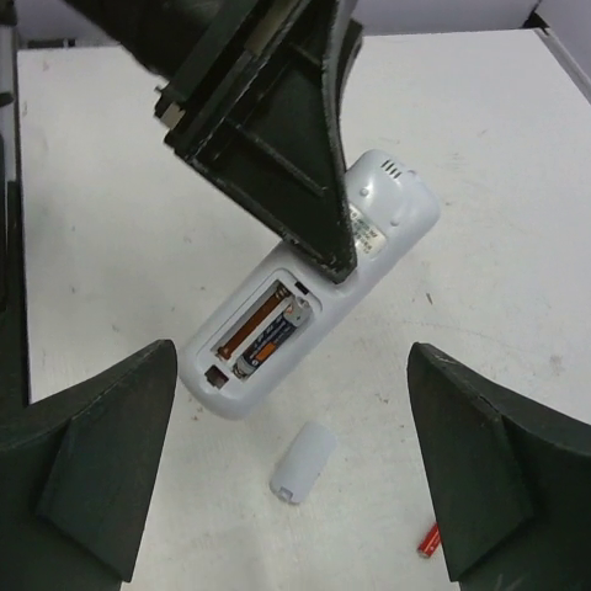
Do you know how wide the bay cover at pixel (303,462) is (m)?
~0.030 metres.
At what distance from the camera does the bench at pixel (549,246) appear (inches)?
~20.2 inches.
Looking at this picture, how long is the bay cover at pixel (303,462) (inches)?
~2.4 inches.
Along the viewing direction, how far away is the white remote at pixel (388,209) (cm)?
~20.8 centimetres.
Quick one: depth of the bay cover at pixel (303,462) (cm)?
~36.5 centimetres.
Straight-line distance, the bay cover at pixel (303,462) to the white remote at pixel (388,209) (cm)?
~22.9 centimetres.
